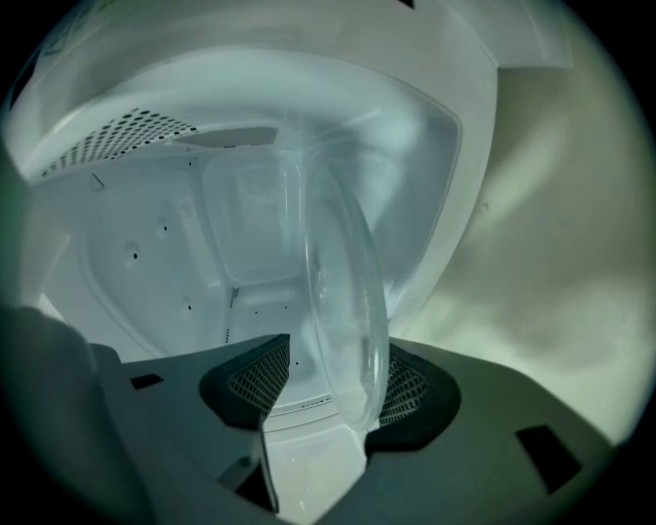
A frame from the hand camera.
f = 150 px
> Who's farther from the camera here, point column 298, row 397 or point column 258, row 291?
As for point column 298, row 397 and point column 258, row 291, the farther away is point column 258, row 291.
> From where this photo was taken, how far away is point column 316, row 377? Measure in cm.
The distance between the lens and point column 316, row 377 is 20.5cm.
> Which one's nearer, point column 272, row 316 or point column 276, row 342?
Of point column 276, row 342 and point column 272, row 316, the one nearer the lens is point column 276, row 342.
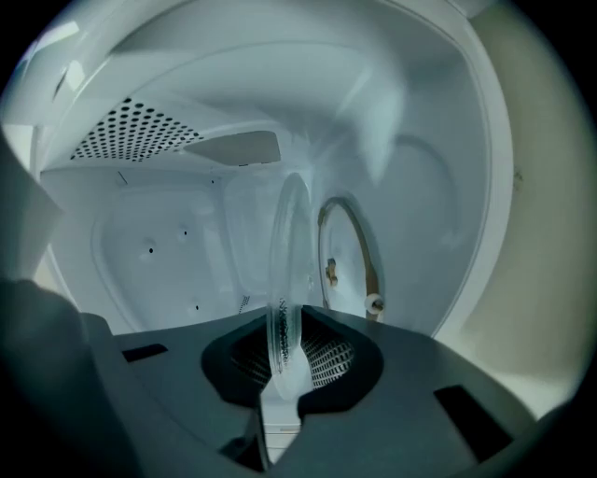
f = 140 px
> Who's farther from the camera here, point column 189, row 319 or point column 232, row 329?
As for point column 189, row 319 and point column 232, row 329, the farther away is point column 189, row 319.
> From where this photo was taken, how far away is point column 229, row 321? Measure in cm.
The distance between the lens and point column 229, row 321 is 7.5cm.
> Which one's nearer, point column 232, row 288 or point column 174, row 202?
Of point column 174, row 202 and point column 232, row 288, the one nearer the lens is point column 174, row 202.
